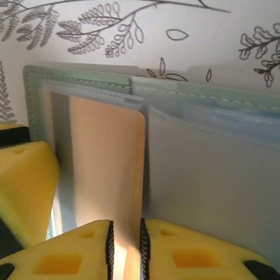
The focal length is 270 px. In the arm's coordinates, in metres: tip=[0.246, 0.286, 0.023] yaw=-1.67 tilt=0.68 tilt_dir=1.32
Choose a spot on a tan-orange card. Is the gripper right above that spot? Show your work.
Tan-orange card: pixel (108, 163)
Where the gripper would land: (136, 223)
Gap right in the picture: about -0.015 m
Gap up in the picture: about 0.019 m
Picture right, in the arm's axes = (cos(yaw), sin(yaw)) = (cos(-1.67), sin(-1.67)) = (-0.099, -0.995)
Picture up, in the arm's axes = (-sin(yaw), cos(yaw)) = (0.995, -0.099)
Move = gap right * picture right + gap up * picture up = -0.015 * (-0.099, -0.995) + 0.019 * (0.995, -0.099) = (0.020, 0.013) m
Goal = tip + move = (0.246, 0.286) + (0.020, 0.013) = (0.266, 0.299) m
Distance to move = sqrt(0.020^2 + 0.013^2) = 0.024 m
Lined up (within 0.02 m)? 0.024 >= 0.02, so no
